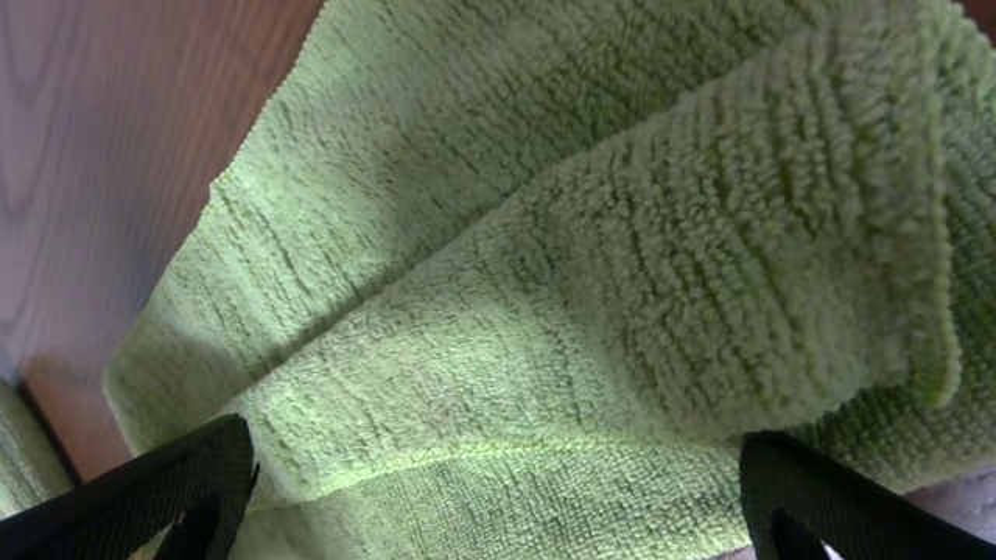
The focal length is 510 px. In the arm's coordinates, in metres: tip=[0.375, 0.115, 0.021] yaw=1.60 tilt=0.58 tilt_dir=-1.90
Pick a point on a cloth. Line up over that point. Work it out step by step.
Cloth: pixel (523, 329)
Spot straight below the gripper: (540, 418)
Offset right in the image ≈ -0.003 m
Offset up in the image ≈ 0.020 m
Image right, in the arm's axes = (cos(yaw), sin(yaw)) = (cos(1.60), sin(1.60)) = (-0.029, 1.000)
Image up, in the arm's axes = (-sin(yaw), cos(yaw)) = (-1.000, -0.029)
Move = offset right × image right + offset up × image up = -0.003 × (-0.029, 1.000) + 0.020 × (-1.000, -0.029) = (-0.020, -0.004) m
New position = tip + move = (0.375, 0.115) + (-0.020, -0.004) = (0.355, 0.111) m
Length of the move = √((-0.020)² + (-0.004)²) = 0.02040 m
Lined up before the move (within 0.02 m)? 0.02040 ≥ 0.02, so no
